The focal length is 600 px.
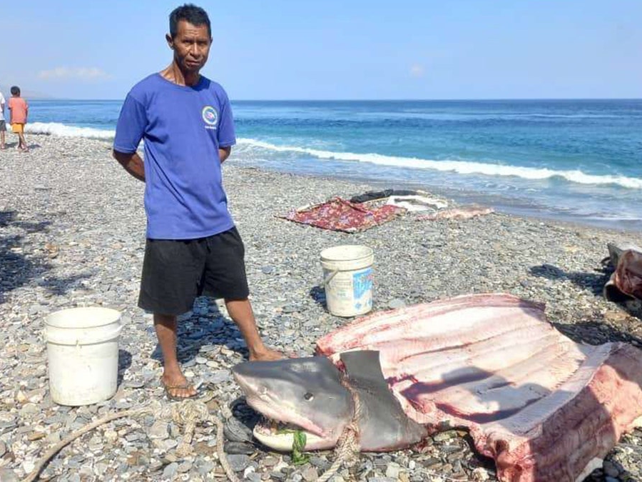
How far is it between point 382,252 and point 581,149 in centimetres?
2573

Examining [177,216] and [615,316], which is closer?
[177,216]

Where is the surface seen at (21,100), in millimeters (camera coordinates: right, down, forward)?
(-8861, -4156, 18051)

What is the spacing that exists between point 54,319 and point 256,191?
1007 cm

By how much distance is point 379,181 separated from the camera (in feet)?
64.8

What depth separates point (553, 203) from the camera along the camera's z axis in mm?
15590

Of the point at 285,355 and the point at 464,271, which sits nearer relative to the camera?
the point at 285,355

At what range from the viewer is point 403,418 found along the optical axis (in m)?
3.54

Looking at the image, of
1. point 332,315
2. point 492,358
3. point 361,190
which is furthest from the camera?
point 361,190

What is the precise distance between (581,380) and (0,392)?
3.85 m

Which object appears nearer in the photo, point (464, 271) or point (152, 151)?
point (152, 151)

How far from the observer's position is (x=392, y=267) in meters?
7.43

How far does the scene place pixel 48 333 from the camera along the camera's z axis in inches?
152

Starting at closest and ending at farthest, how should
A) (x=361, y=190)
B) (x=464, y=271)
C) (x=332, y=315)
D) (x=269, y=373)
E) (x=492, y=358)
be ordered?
(x=269, y=373), (x=492, y=358), (x=332, y=315), (x=464, y=271), (x=361, y=190)

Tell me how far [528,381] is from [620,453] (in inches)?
27.6

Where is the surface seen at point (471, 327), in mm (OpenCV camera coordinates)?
(1129, 648, 4479)

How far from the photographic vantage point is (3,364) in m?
4.56

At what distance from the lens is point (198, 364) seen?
4.55 m

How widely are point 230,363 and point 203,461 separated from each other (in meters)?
1.20

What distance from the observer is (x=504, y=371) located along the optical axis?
4.13 meters

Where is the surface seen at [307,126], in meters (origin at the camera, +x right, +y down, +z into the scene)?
(-1.18, -10.41, 54.53)

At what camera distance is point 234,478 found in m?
3.19

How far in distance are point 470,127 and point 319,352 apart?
160 ft
